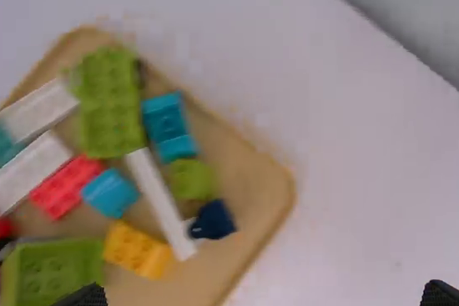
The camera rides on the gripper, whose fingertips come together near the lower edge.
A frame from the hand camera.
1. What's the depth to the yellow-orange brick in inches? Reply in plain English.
It's about 11.1 inches away.
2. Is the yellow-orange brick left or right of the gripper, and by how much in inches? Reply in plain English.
4.3 inches left, more or less.
